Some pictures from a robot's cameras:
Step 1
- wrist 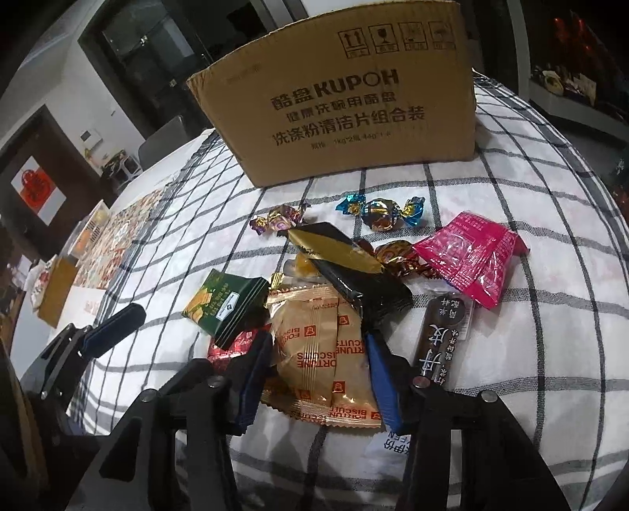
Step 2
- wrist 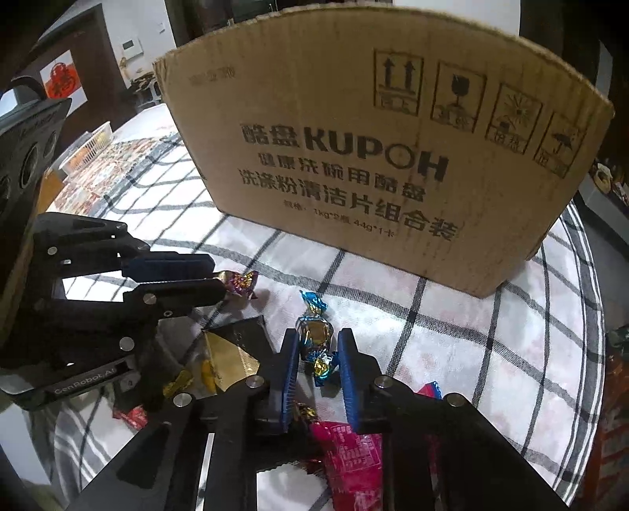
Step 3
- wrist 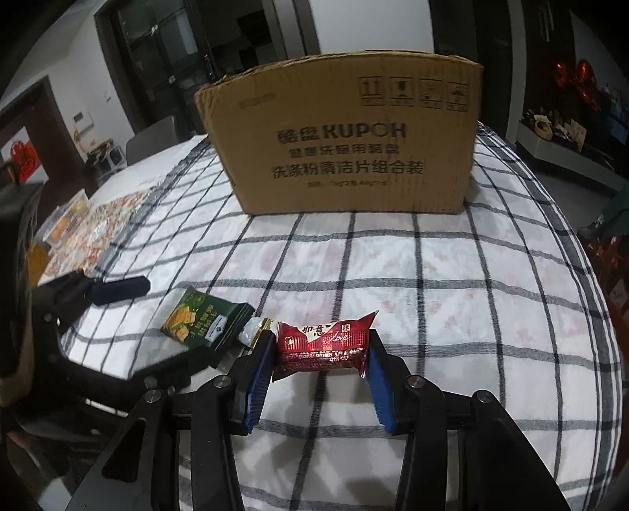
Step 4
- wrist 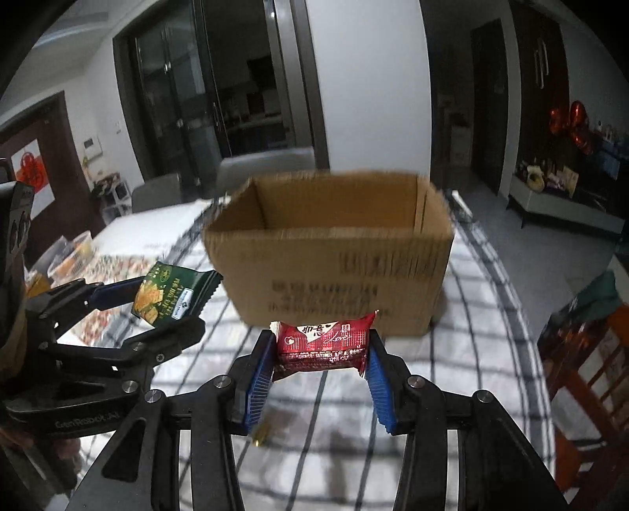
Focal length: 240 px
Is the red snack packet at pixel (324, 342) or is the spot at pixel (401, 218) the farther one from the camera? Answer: the spot at pixel (401, 218)
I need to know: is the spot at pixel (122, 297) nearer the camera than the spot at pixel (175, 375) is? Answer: yep
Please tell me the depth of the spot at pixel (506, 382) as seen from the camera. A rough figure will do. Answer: roughly 20 cm
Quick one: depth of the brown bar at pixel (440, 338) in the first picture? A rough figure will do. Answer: roughly 11 cm
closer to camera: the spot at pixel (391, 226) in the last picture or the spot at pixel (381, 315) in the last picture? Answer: the spot at pixel (381, 315) in the last picture
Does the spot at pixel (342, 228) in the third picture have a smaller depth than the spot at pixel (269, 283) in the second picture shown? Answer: nope
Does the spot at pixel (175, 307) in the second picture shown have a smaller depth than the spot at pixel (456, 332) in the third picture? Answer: yep
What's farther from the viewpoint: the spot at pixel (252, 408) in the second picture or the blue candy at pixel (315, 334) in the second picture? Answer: the blue candy at pixel (315, 334) in the second picture
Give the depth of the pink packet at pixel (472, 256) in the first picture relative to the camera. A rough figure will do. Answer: roughly 11 cm
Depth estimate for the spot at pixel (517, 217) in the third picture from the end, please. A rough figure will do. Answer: roughly 8 cm
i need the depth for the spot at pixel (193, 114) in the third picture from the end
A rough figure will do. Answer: roughly 11 cm
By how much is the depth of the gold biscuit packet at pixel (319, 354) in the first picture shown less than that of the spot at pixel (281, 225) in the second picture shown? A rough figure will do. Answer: 8 cm
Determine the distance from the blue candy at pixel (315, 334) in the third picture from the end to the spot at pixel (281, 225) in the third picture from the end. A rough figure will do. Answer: roughly 9 cm
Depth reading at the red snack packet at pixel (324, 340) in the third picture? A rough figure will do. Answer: roughly 11 cm
